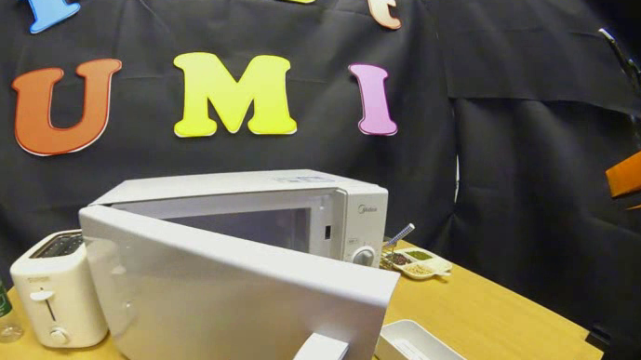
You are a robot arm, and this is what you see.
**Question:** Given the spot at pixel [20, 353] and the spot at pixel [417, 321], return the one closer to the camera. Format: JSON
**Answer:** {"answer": "spot at pixel [20, 353]"}

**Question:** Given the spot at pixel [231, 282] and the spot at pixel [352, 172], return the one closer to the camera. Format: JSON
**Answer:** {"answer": "spot at pixel [231, 282]"}

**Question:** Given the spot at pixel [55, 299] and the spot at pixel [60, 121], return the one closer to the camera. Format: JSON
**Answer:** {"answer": "spot at pixel [55, 299]"}

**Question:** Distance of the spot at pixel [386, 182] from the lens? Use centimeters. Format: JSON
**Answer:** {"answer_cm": 100.9}

